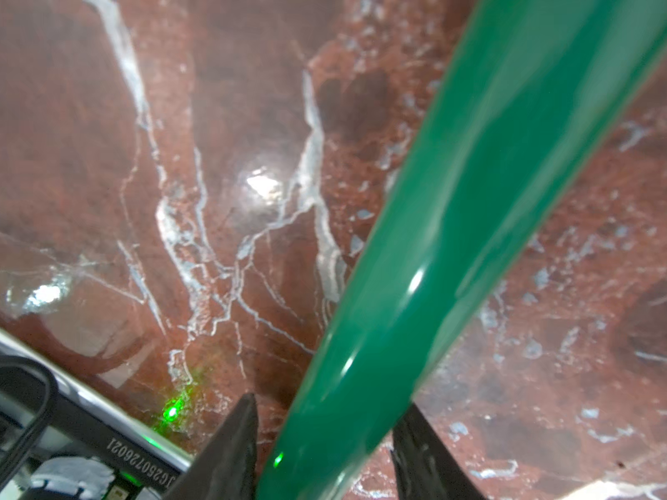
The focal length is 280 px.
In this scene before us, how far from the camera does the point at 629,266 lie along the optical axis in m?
0.068

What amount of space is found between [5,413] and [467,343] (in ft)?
0.586

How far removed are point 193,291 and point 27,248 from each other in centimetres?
5.9

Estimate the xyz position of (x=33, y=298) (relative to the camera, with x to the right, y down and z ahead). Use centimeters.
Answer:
(-11.1, 1.7, 10.0)

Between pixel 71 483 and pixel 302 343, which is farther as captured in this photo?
pixel 71 483

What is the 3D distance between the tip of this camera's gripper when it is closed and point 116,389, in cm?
9.1

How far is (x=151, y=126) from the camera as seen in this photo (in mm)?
69

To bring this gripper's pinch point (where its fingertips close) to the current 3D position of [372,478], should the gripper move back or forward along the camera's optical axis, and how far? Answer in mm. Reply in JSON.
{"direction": "forward", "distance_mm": 20}

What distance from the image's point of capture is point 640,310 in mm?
72

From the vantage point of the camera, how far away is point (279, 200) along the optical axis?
0.073 m

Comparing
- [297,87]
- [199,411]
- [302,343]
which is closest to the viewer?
[297,87]

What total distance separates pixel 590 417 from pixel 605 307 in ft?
0.125

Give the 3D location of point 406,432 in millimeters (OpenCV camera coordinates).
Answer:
(20, 47, 78)

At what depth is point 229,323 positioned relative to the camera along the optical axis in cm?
9.2

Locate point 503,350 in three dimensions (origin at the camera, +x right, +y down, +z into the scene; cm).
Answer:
(4.9, 2.7, 8.2)

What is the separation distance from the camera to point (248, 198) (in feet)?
0.241

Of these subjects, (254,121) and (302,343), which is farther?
(302,343)

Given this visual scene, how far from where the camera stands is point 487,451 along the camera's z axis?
0.328 feet

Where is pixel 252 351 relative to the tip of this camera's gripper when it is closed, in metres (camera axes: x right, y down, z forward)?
(-0.025, -0.017, 0.000)

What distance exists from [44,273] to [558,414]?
175 mm

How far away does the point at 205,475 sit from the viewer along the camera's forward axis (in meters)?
0.063

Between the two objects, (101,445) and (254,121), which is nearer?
(254,121)

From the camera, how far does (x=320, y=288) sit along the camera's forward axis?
0.268 feet

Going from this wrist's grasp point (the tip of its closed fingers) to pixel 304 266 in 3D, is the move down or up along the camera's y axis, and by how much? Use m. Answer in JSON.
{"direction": "up", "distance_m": 0.046}

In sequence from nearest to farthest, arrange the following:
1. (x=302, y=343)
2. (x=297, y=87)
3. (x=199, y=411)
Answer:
(x=297, y=87) → (x=302, y=343) → (x=199, y=411)

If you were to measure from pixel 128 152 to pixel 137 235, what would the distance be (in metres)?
0.023

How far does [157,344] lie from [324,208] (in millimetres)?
81
